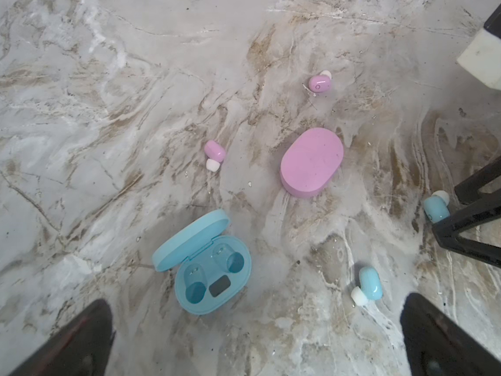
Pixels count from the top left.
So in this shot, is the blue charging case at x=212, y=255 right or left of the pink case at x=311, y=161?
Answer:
left
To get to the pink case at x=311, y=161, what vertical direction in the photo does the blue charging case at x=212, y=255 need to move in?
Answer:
up
